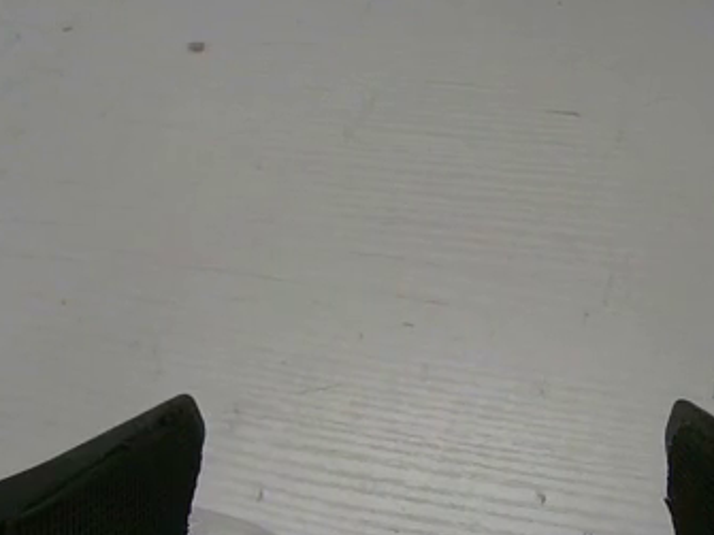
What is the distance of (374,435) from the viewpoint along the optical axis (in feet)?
0.809

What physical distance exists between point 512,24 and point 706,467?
0.240 metres

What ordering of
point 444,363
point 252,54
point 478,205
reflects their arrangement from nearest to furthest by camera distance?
point 444,363 < point 478,205 < point 252,54

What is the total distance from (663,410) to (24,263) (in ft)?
0.706

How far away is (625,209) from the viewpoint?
0.273 meters

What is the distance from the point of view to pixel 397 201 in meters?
0.288

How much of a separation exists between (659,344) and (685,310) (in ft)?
0.049

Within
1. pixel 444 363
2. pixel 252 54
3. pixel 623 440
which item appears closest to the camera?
pixel 623 440

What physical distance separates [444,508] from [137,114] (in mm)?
187

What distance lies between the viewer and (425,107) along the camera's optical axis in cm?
30.7

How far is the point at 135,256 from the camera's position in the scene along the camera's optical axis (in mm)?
292

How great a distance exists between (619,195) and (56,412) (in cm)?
19.3

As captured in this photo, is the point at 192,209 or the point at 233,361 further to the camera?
the point at 192,209

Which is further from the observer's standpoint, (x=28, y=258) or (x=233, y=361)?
(x=28, y=258)

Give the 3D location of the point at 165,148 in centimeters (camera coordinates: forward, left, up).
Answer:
(31.5, 6.8, 4.2)

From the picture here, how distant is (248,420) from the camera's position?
0.838 feet

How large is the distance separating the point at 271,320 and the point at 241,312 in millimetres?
10

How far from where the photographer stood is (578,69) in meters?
0.306

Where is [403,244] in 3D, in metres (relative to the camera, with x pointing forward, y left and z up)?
(0.279, -0.016, 0.008)

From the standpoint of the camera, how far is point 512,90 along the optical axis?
0.305 metres

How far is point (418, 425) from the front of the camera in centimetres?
24.6

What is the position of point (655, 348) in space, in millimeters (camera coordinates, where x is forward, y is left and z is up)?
(246, -91, -25)

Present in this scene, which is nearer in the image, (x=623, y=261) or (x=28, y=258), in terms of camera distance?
(x=623, y=261)
